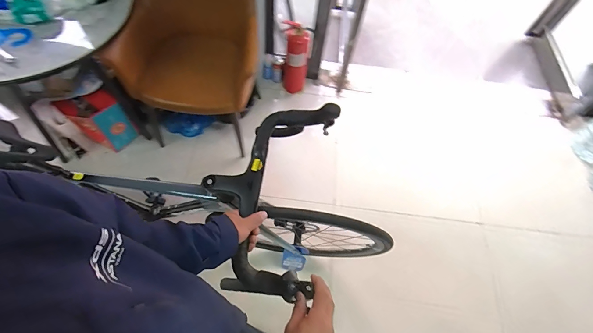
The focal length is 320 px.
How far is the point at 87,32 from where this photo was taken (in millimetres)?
1137

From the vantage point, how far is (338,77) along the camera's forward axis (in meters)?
1.940

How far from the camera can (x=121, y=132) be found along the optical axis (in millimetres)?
1612

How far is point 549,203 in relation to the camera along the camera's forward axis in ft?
5.538

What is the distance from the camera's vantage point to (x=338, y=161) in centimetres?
170.3

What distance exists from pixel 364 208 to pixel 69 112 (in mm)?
1485

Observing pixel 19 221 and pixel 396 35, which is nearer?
pixel 19 221

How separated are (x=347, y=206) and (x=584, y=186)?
1285 millimetres

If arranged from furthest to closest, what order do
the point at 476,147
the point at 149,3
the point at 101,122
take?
the point at 476,147
the point at 101,122
the point at 149,3

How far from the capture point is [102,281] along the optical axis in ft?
0.963

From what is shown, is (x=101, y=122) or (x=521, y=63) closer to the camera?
(x=101, y=122)

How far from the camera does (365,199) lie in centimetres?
165.6

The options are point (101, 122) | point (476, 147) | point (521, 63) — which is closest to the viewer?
point (101, 122)

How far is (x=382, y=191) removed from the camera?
1.704 m

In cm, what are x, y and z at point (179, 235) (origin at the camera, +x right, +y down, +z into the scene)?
(-19.2, 11.3, 52.4)

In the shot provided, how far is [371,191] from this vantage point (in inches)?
66.47

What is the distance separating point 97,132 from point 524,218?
218.7 centimetres

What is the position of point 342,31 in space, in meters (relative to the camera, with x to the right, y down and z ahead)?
(0.286, -0.842, 1.999)

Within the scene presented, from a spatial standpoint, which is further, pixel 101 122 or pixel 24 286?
pixel 101 122

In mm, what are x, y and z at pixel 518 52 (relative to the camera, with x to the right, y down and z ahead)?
(1454, -745, 2095)

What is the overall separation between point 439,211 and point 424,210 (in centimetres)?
8.3

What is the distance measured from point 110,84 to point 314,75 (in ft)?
3.533

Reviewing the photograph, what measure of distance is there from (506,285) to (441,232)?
0.357 meters
